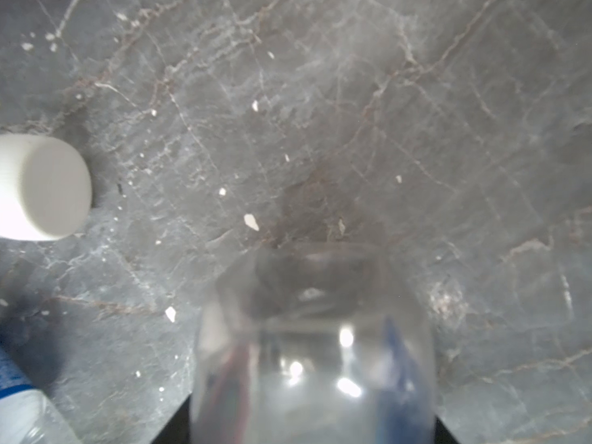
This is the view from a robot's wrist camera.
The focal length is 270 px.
point (x=344, y=148) observed depth (centimeters): 9.2
estimated depth of point (x=1, y=221) (centimeters): 8.3
straight-line distance point (x=1, y=221) to point (x=344, y=148) (centimeters): 10.6
point (x=377, y=237) → point (x=532, y=258) length (centimeters): 5.2
